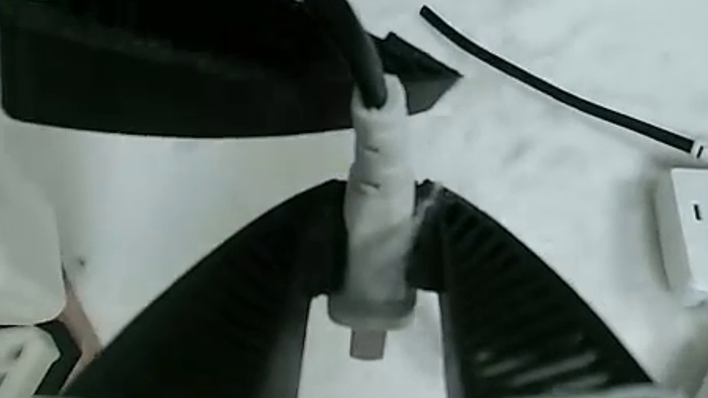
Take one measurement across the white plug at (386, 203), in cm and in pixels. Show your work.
True span ≈ 1.2 cm
Opposite edges: (345, 199), (415, 207)
Apparent span = sqrt((415 - 345)^2 + (207 - 199)^2) = 70 px
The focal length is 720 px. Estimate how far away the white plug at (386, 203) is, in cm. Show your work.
Depth = focal length * true span / apparent span = 720 * 1.2 / 70 = 12.3 cm
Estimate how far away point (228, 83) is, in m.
0.106
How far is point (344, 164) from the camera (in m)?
0.284
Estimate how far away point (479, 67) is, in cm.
31.3
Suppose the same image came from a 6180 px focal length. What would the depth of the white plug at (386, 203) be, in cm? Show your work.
Depth = focal length * true span / apparent span = 6180 * 1.2 / 70 = 105.9 cm
